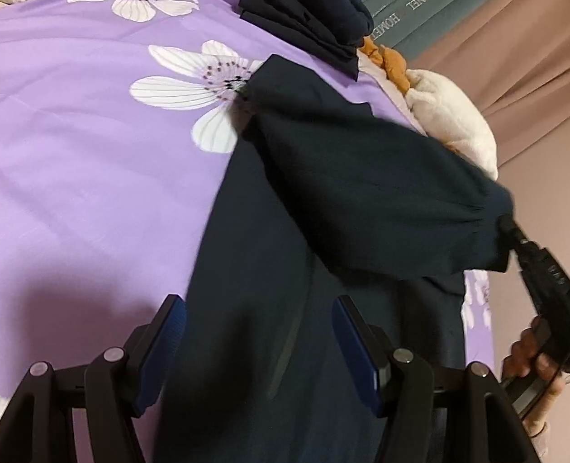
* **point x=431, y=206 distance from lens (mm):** 229
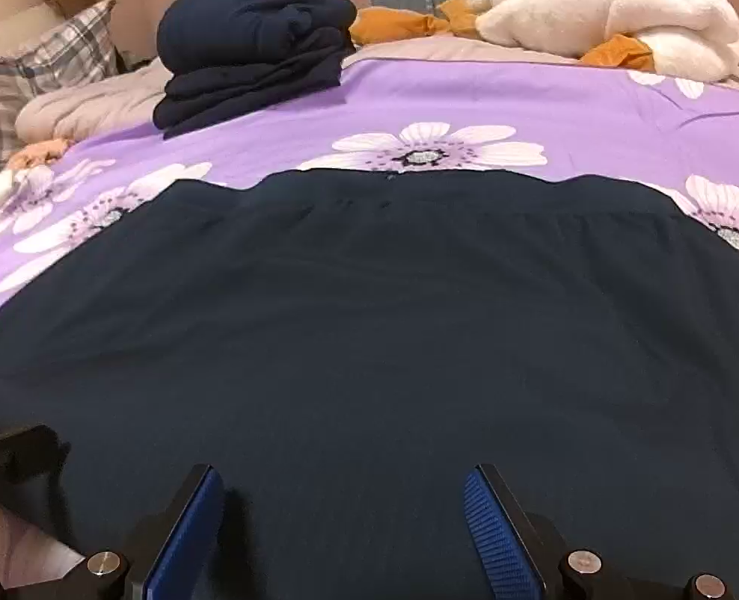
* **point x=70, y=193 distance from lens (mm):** 533
